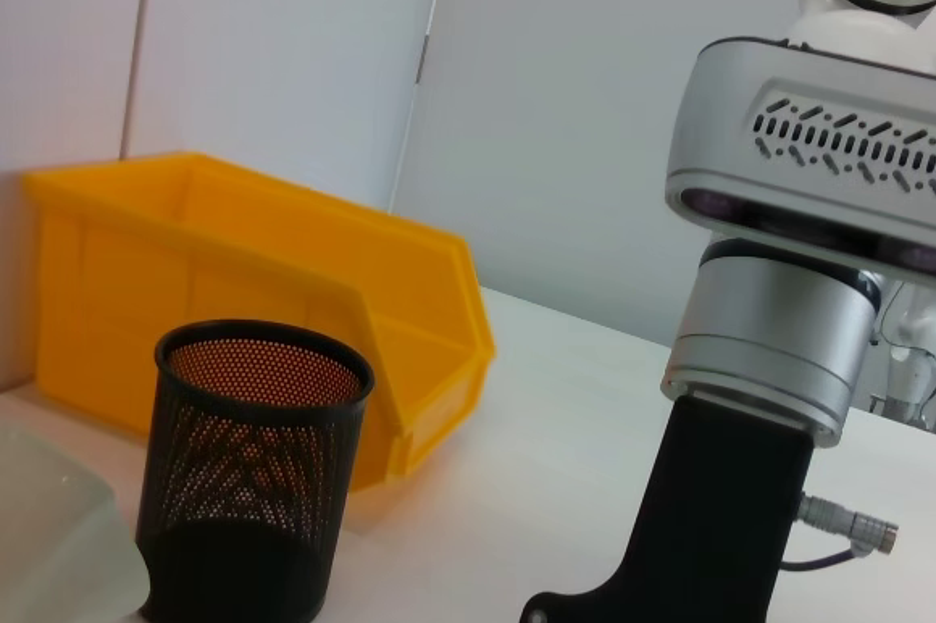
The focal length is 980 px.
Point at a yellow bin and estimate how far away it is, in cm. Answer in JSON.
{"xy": [155, 246], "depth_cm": 46.7}
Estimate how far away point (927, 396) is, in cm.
191.5
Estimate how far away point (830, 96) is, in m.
0.208
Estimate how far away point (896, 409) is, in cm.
193.2
